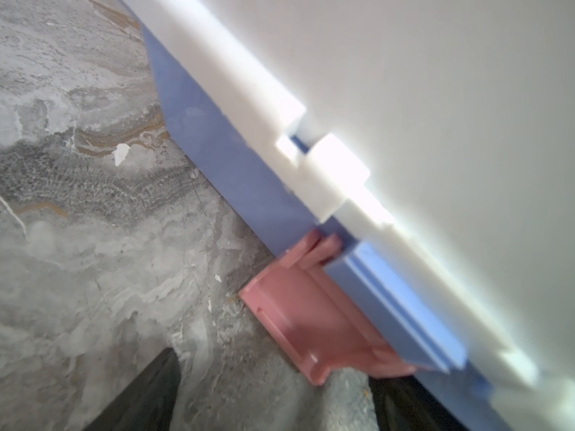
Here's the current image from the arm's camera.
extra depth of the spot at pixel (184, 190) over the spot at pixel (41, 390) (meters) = 0.044
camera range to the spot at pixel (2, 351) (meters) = 0.081
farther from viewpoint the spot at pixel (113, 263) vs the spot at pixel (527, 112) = spot at pixel (113, 263)
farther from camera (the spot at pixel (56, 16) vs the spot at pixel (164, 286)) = spot at pixel (56, 16)
